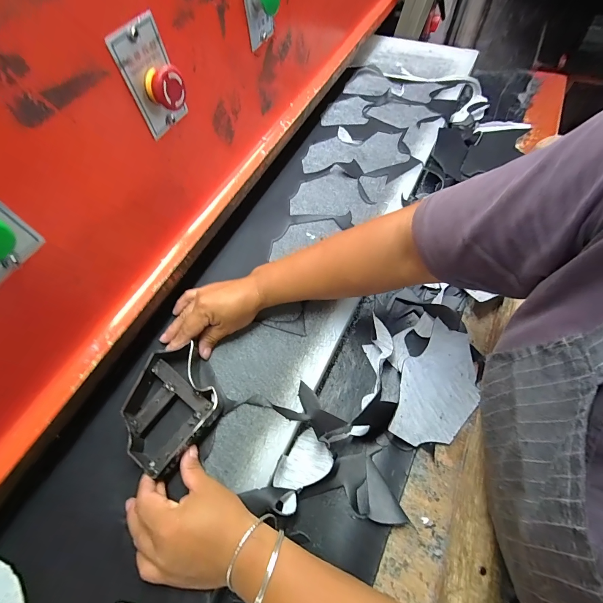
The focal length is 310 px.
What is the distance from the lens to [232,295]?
0.393m

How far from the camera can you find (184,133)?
36.5 cm

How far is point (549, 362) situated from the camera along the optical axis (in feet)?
0.663

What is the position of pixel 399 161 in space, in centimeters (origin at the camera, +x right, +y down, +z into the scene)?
(18.9, -26.9, 58.9)

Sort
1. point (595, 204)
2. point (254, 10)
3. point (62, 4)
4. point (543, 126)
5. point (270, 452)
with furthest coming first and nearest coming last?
point (543, 126) > point (254, 10) > point (270, 452) > point (62, 4) > point (595, 204)

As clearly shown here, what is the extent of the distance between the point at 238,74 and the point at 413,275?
354 mm

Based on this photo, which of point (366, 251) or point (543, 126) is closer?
point (366, 251)

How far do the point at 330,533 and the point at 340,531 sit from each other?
0.035 ft

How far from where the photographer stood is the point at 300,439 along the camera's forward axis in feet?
1.286

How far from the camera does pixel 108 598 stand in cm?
30.1

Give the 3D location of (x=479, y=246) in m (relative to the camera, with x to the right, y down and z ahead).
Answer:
(0.150, -0.046, 0.258)

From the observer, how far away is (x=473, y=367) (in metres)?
0.408

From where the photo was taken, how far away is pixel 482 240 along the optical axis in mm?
252

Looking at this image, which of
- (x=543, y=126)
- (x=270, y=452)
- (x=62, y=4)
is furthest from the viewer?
(x=543, y=126)

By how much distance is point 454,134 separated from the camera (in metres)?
0.638

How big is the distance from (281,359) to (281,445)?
0.104 meters

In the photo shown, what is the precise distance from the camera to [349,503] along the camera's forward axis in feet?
1.150

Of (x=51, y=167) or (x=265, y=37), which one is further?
(x=265, y=37)

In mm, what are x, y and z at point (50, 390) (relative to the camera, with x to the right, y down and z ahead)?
(-263, 93, 319)

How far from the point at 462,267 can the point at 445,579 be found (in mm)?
305

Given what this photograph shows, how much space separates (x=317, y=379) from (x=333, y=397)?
0.047 m

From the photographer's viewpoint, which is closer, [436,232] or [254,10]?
[436,232]

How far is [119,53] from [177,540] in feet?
1.417
